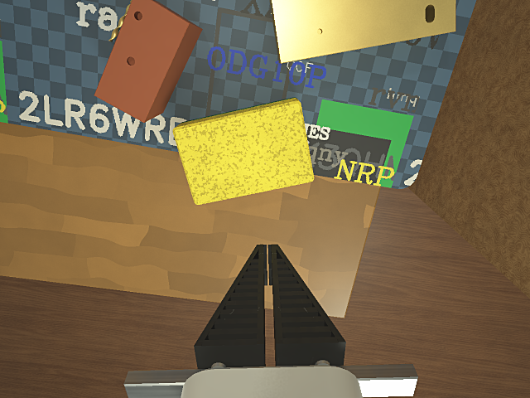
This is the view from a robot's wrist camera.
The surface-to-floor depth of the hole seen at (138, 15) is 0.3 in.
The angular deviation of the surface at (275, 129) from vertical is 90°.
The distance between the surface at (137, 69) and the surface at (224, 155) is 3.8 in.
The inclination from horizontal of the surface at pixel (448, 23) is 0°.
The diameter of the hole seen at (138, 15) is 0.2 in.
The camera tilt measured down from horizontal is 69°.
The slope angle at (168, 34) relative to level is 0°.
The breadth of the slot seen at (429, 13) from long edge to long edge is 0.3 in.
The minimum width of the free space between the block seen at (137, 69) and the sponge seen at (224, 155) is 0.7 in.
